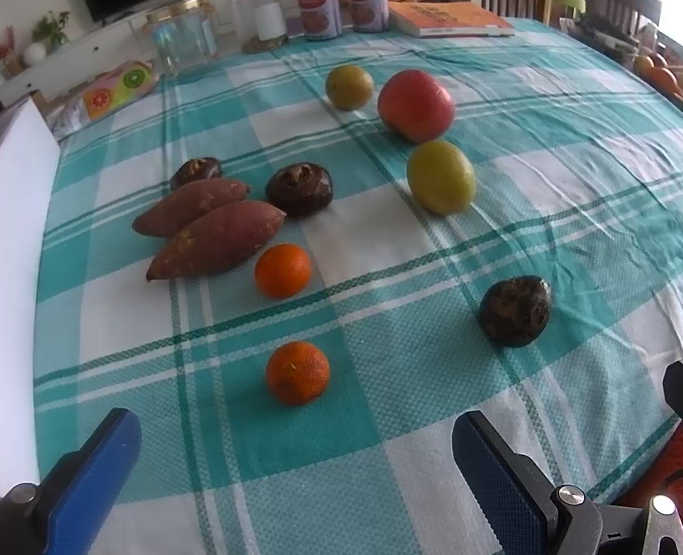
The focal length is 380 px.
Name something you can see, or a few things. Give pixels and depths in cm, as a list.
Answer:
- red apple (414,102): 28.8 cm
- dark brown round fruit (300,190): 26.2 cm
- teal-and-white checked tablecloth (576,154): 31.8 cm

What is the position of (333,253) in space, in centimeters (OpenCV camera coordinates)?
(-0.5, -1.6, 25.3)

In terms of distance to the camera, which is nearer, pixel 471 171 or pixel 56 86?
pixel 471 171

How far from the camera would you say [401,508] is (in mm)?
156

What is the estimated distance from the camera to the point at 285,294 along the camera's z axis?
22.5 cm

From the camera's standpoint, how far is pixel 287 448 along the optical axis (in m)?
0.177

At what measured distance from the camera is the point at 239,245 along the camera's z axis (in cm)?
23.2

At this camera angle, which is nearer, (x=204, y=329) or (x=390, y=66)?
(x=204, y=329)

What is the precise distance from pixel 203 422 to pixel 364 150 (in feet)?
0.825

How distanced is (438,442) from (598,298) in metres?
0.151

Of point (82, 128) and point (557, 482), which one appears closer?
point (557, 482)

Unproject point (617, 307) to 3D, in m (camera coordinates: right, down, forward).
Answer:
(0.192, 0.016, 0.213)

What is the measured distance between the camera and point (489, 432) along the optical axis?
95 mm

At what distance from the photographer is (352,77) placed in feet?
1.125

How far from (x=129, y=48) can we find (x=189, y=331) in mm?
2823

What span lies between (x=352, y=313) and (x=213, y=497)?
129 millimetres

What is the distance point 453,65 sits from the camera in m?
0.446

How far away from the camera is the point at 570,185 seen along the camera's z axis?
289 millimetres
